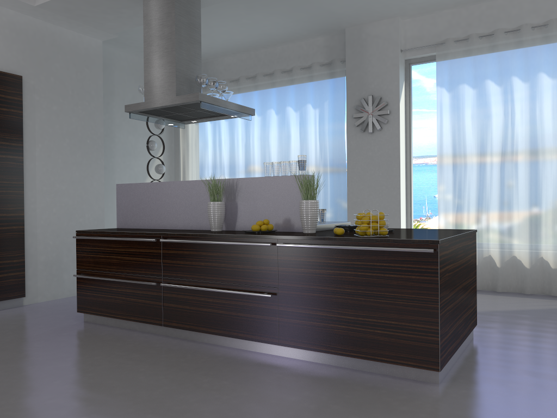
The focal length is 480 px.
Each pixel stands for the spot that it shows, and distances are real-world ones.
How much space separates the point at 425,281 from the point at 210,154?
18.7 ft

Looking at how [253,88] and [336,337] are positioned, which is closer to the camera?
[336,337]

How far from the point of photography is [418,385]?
9.29 feet

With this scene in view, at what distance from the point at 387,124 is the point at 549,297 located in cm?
281

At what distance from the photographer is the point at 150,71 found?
15.4 ft

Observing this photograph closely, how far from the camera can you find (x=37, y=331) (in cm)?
415

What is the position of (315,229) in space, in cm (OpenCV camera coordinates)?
(27, 16, 360)

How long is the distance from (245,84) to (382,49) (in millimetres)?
2270

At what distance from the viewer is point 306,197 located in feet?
11.8

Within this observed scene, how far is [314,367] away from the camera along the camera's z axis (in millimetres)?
3156

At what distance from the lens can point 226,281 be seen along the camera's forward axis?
11.7ft

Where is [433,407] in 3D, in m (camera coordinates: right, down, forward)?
(0.81, 1.04, 2.51)

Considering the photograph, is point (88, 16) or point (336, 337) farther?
point (88, 16)

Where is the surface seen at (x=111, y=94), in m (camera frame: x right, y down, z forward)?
(-2.56, -1.74, 7.37)

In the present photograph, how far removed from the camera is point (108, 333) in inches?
160

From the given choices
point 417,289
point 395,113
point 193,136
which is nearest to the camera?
point 417,289

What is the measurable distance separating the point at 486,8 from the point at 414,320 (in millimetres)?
4640

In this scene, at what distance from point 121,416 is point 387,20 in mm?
5709

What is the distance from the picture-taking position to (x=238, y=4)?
5835mm

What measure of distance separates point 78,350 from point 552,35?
5747 millimetres

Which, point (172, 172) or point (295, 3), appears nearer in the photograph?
point (295, 3)

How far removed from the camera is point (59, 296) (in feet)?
18.6

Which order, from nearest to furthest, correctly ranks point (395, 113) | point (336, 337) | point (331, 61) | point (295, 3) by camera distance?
point (336, 337) < point (295, 3) < point (395, 113) < point (331, 61)
